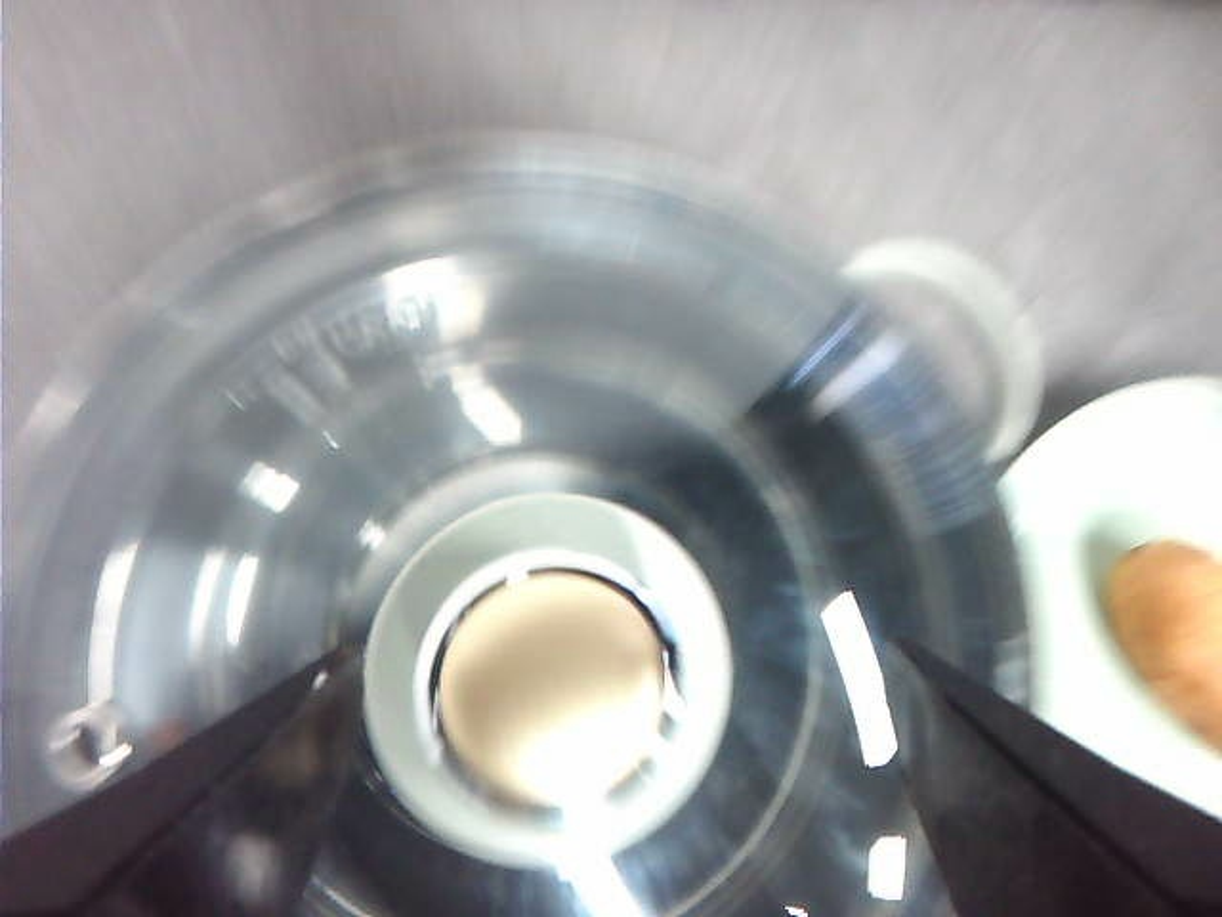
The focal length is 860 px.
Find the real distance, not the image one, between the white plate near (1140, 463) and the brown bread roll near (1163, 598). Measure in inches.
2.8 inches.

